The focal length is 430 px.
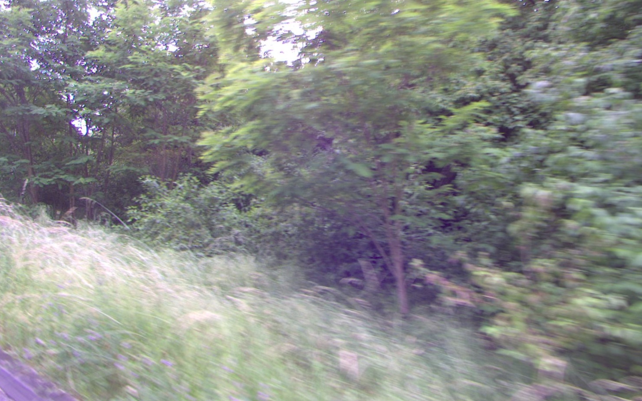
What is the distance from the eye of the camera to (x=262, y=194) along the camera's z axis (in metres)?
4.60

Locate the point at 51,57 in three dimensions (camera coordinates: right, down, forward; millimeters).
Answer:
(-5409, -2740, 8784)

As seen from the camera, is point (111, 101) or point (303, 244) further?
point (111, 101)

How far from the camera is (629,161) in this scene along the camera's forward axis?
3.46m

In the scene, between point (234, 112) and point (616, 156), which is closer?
point (616, 156)

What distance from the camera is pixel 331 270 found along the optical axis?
6.59 meters

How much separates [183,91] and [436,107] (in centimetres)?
649

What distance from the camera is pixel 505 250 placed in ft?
17.2

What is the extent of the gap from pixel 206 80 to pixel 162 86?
5234 millimetres

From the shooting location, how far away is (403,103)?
11.5 ft

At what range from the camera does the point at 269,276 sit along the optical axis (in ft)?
19.6

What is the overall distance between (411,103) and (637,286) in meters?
1.99

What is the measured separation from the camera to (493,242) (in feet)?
15.8

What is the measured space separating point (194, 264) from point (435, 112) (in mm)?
3789

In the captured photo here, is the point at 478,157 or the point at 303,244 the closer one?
the point at 478,157

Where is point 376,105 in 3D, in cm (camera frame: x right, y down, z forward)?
(46, -77, 364)

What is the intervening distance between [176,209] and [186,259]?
1.74 meters

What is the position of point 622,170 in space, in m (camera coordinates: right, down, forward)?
(2.22, -0.21, 3.14)

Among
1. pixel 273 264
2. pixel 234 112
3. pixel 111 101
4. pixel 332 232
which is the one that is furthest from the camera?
pixel 111 101

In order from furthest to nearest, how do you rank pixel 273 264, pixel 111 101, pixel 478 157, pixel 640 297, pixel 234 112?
pixel 111 101, pixel 273 264, pixel 234 112, pixel 478 157, pixel 640 297

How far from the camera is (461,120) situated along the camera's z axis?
539 cm

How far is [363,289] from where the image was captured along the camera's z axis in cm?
623

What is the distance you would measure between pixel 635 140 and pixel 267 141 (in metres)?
2.97
